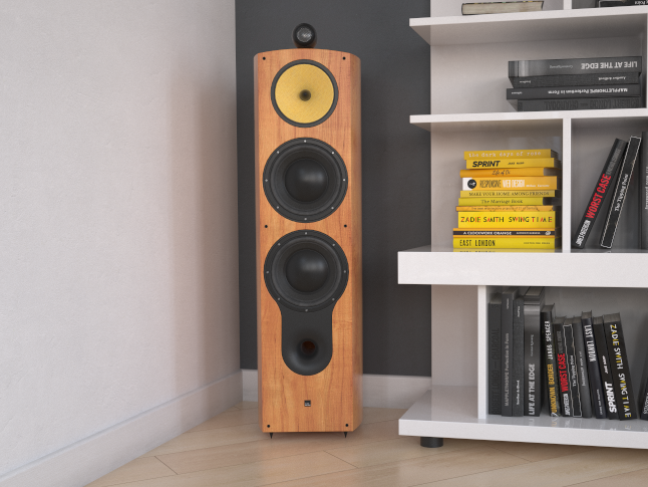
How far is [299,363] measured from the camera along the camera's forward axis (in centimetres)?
233

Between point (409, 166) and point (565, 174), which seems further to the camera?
point (409, 166)

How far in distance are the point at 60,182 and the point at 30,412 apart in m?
0.48

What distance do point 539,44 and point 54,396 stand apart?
1.59 meters

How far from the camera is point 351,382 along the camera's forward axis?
2.32 m

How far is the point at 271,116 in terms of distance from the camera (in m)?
2.30

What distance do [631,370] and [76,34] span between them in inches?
66.8

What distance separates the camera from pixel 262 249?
2315 mm

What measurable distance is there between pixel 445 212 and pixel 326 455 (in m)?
0.82

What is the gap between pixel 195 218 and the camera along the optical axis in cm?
255

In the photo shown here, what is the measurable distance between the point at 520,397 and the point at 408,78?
39.9 inches

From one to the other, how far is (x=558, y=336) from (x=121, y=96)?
1.22 meters

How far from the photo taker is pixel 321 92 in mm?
2310

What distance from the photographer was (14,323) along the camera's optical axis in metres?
1.79

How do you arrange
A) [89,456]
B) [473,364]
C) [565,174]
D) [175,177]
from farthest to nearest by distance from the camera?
[473,364] > [175,177] > [565,174] > [89,456]

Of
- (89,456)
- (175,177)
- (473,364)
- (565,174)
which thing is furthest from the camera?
(473,364)

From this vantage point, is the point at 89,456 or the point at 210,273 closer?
the point at 89,456

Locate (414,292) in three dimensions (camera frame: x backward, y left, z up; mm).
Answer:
(-2673, -275, -149)

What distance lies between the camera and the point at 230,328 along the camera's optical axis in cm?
278

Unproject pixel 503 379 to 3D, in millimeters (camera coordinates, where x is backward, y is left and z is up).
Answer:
(-2222, -453, -343)

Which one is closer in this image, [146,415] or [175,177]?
[146,415]

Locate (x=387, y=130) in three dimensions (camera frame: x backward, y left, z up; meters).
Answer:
(-2.68, -0.19, 0.34)

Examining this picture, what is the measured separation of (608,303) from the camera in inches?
97.7
